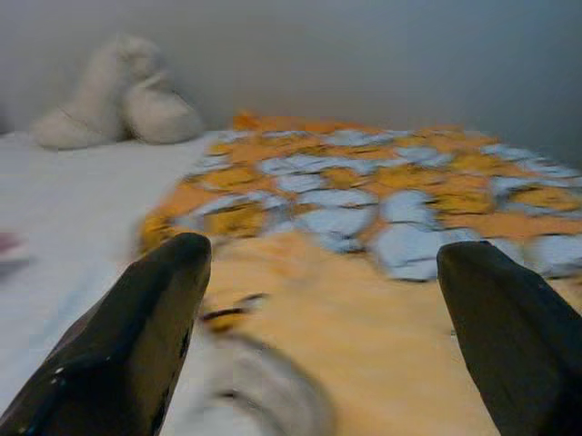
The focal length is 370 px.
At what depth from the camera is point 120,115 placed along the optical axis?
3.408ft

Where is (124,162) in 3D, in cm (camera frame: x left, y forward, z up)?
(40.1, 86.4, 13.7)

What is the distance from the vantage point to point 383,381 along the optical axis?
0.23m

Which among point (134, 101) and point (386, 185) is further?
point (134, 101)

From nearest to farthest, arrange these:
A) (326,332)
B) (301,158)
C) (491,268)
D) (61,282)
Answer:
1. (491,268)
2. (326,332)
3. (61,282)
4. (301,158)

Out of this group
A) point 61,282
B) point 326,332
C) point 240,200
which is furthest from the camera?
point 240,200

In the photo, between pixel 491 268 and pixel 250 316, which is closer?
pixel 491 268

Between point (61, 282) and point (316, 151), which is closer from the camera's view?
point (61, 282)

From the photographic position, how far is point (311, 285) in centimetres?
33.8

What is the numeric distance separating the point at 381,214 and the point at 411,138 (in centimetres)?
54.0

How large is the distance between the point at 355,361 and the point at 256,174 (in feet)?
1.82

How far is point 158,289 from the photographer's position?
0.07 metres

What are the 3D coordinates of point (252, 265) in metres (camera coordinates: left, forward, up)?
(0.044, 0.386, -0.047)

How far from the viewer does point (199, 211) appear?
58.1cm

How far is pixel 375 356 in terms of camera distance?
24.9cm

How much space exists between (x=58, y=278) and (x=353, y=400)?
1.256 ft

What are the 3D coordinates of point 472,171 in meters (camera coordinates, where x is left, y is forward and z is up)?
(-0.369, 0.768, 0.103)

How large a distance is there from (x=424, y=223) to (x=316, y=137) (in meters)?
0.56

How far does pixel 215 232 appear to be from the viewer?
507 mm

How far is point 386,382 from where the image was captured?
230mm

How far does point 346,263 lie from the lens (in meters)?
0.37

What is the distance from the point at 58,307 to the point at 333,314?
297 mm

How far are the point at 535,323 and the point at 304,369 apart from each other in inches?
8.20
